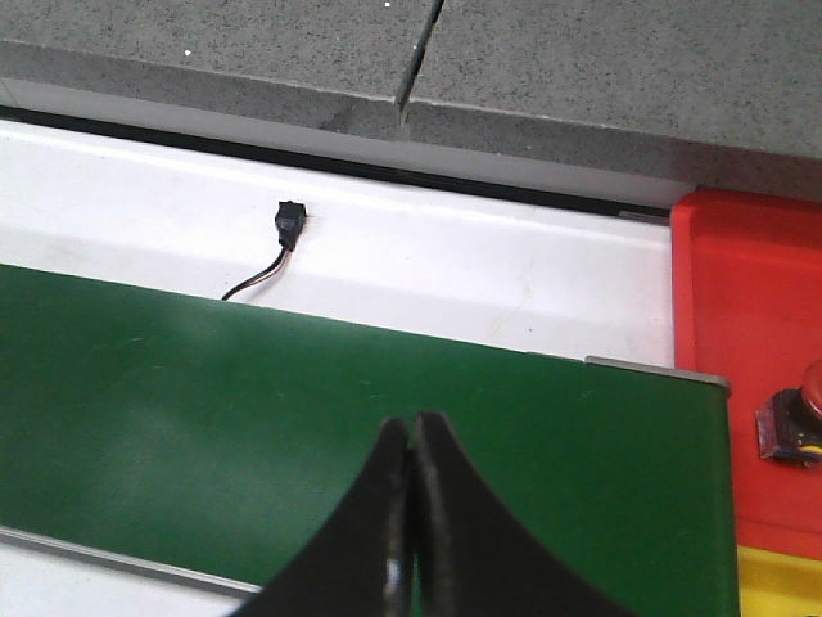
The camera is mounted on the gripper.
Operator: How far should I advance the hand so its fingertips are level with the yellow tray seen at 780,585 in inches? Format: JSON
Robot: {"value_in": 6.8}
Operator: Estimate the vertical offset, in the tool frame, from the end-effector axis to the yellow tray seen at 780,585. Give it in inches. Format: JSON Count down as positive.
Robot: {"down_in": 7.9}
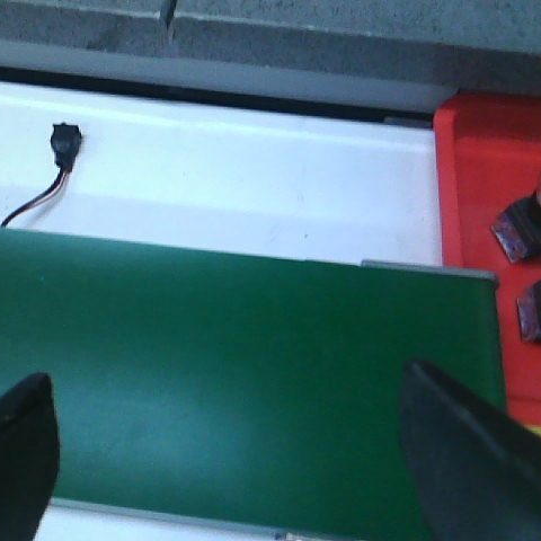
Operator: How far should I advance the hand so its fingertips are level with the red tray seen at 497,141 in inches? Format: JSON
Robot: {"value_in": 13.7}
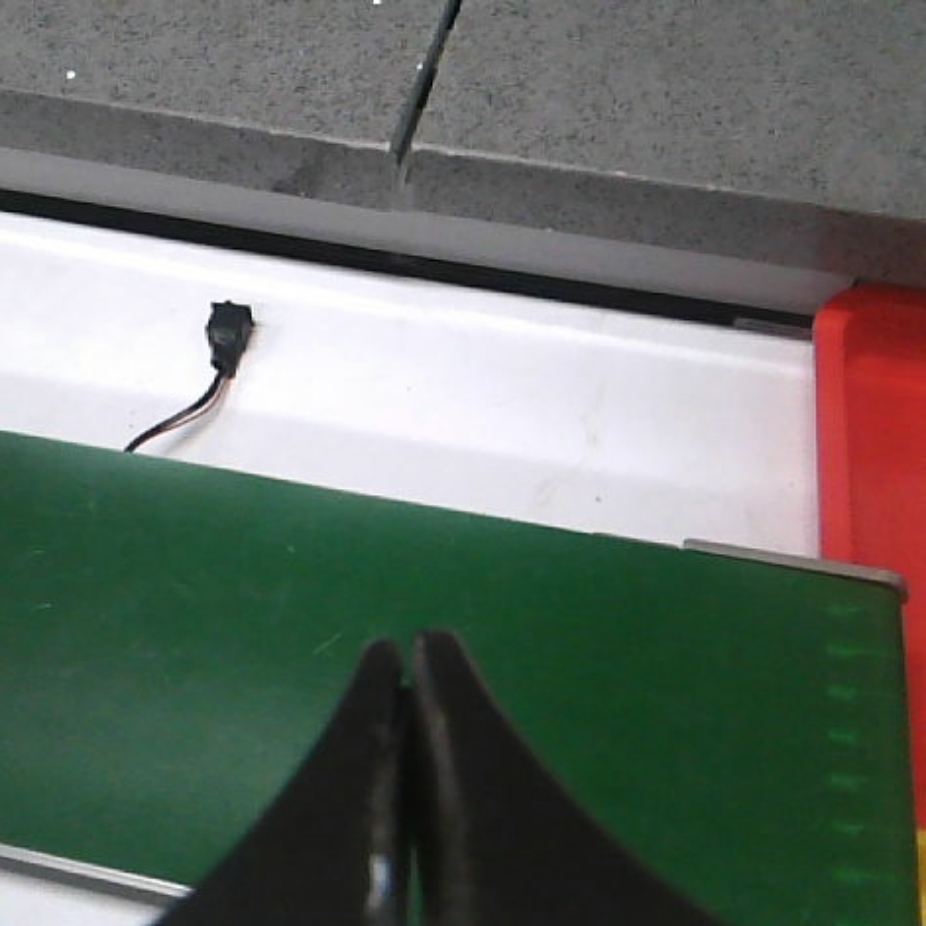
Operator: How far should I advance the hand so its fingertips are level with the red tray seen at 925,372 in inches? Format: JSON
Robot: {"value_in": 14.4}
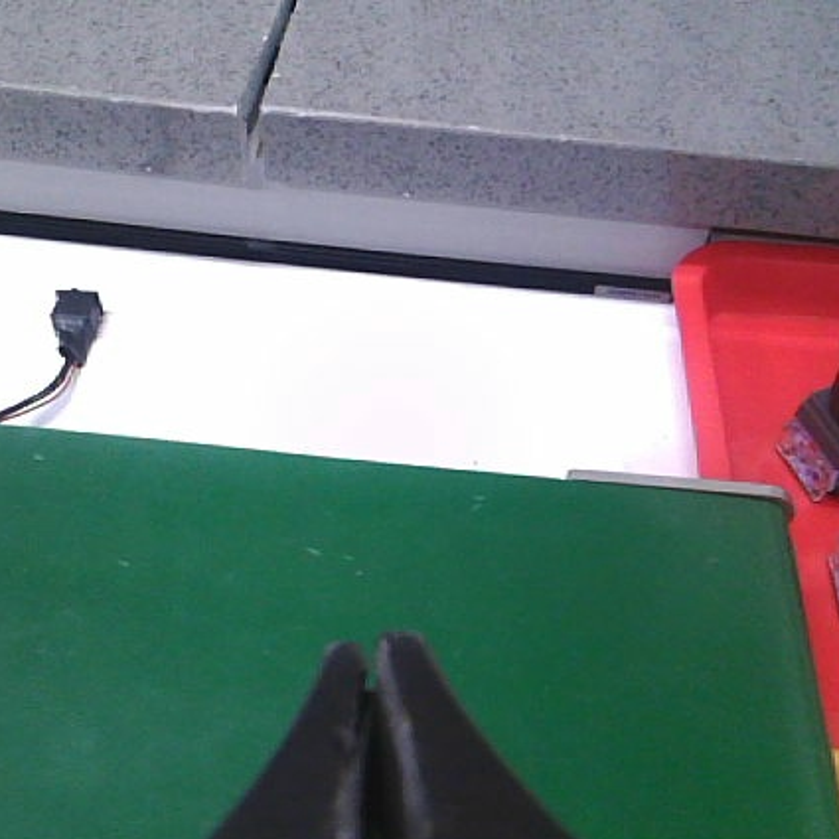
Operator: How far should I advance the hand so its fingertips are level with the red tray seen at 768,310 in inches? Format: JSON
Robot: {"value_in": 15.2}
